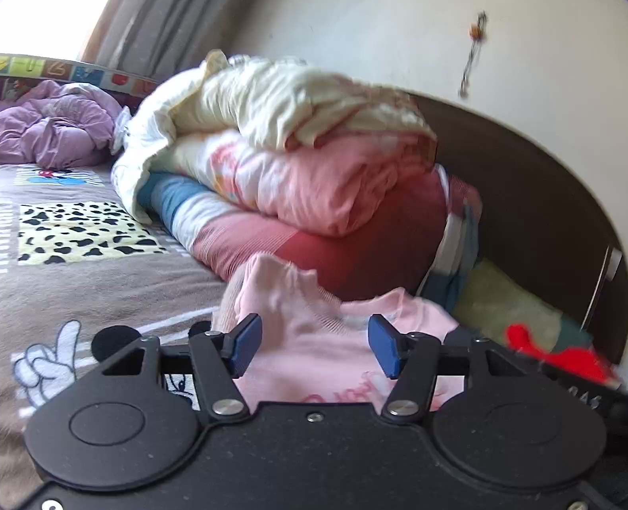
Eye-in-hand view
The distance between the lens and point (219,268) is 0.43 meters.
A string stretched from point (333,68) to point (121,315) would measure 1.16 meters.
A string stretched from point (429,103) to point (145,35) would measure 1.32 meters.
Along the optical axis, point (333,68) lies beyond point (121,315) by 0.75 meters.
Point (429,103) lies at roughly 0.82 meters from the camera.
